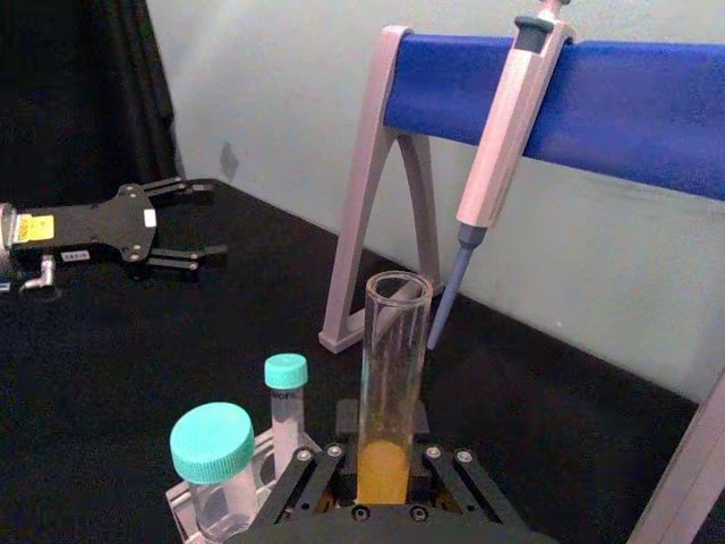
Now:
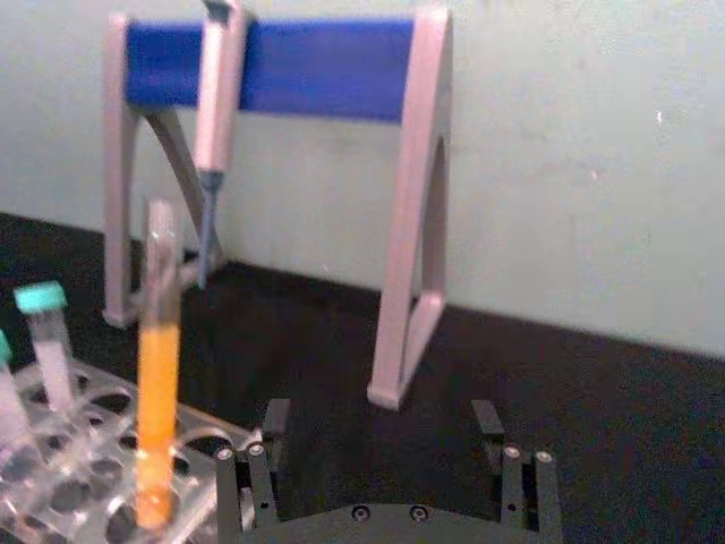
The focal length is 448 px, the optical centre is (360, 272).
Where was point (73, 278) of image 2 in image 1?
[293, 277]
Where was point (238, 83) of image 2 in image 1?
[531, 123]
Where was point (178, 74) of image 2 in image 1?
[448, 97]
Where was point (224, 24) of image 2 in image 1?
[535, 50]
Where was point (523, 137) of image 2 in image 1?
out of view
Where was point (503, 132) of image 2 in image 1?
out of view
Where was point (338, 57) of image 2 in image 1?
[700, 102]
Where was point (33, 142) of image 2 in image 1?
[277, 132]
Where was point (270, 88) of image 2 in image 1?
[573, 133]
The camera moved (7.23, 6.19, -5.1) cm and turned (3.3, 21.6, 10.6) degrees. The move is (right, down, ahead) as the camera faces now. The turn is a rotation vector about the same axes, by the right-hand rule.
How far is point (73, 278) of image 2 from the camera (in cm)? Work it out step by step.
In image 1: (293, 277)
Lens distortion: small
Corrected for the turn = (293, 277) rotated by (-3.3, -21.6, -10.6) degrees = (106, 337)
Shift in y = 337 - 278 = 59 px
Pixels from centre = 337 - 272 = 65 px
Depth = (focal length × move down - pixels from centre × move ahead) / shift = (448 × 6.19 - 65 × (-5.1)) / 59 = (2773.12 - (-331.5)) / 59 = 3104.62 / 59 = 52.6 cm
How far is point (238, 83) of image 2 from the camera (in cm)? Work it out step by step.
In image 1: (531, 123)
Lens distortion: small
Corrected for the turn = (531, 123) rotated by (-3.3, -21.6, -10.6) degrees = (329, 147)
Shift in x = 329 - 238 = 91 px
Pixels from centre = 329 - 360 = -31 px
Depth = (focal length × move right - pixels from centre × move ahead) / shift = (448 × 7.23 - (-31) × (-5.1)) / 91 = (3239.04 - 158.1) / 91 = 3080.94 / 91 = 33.9 cm
